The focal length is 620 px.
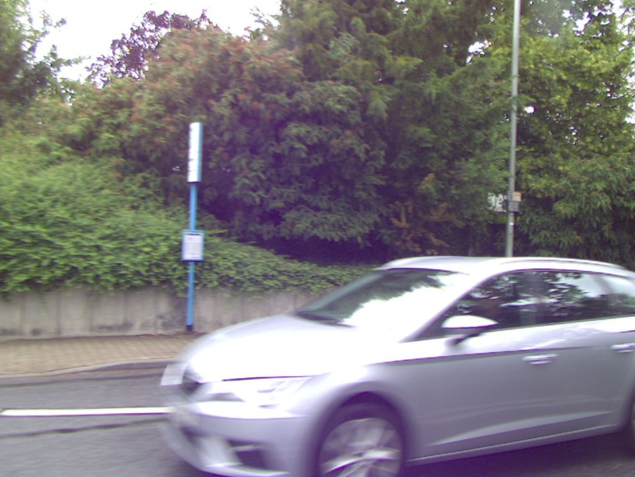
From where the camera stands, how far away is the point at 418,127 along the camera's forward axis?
10.9 metres

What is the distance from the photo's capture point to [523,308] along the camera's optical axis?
178 inches

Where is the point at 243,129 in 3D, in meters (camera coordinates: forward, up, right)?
(10.37, 1.76, -1.25)

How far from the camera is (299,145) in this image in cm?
1065

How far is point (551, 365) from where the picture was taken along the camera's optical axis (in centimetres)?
427

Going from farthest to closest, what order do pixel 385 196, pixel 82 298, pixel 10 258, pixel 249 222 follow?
1. pixel 385 196
2. pixel 249 222
3. pixel 82 298
4. pixel 10 258

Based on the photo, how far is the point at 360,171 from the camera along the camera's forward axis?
1132 cm

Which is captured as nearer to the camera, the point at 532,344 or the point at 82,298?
the point at 532,344

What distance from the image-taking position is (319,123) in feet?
42.9

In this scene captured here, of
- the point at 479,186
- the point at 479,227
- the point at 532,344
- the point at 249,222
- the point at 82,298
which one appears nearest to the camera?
the point at 532,344

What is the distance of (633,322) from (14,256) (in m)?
7.75

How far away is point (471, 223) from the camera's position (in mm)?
15062

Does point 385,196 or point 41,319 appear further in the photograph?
point 385,196

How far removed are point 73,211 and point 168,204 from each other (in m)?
1.75

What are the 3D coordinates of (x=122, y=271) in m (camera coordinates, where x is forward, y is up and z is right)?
(9.35, -0.49, -3.00)

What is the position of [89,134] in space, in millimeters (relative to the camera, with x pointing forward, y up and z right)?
(11370, 1866, -4279)

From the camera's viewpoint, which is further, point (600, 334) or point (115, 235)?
point (115, 235)

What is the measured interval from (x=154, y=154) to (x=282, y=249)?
3.20 m

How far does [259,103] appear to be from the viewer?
10035 millimetres

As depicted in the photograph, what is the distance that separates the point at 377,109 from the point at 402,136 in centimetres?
129

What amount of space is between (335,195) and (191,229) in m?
2.88

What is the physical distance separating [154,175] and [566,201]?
8644mm

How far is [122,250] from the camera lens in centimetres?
933
